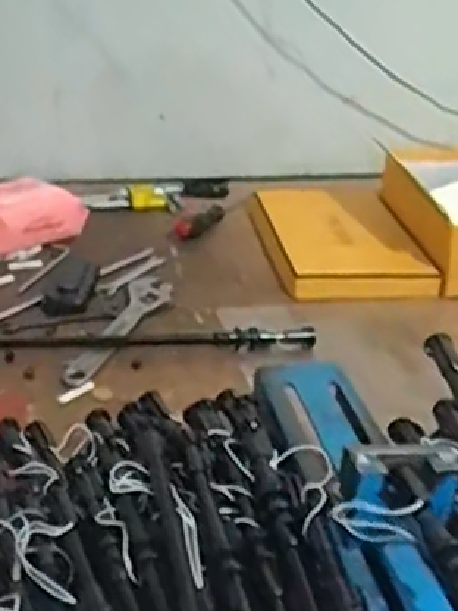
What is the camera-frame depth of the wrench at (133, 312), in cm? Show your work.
Edge pixels: (63, 383), (166, 282)
True span parallel to the image plane: about 16.4 cm
Span in pixels = sqrt((166 - 63)^2 + (383 - 282)^2) = 144 px
Focal length: about 870 px
Depth = focal length * true span / span in pixels = 870 * 16.4 / 144 = 99.1 cm
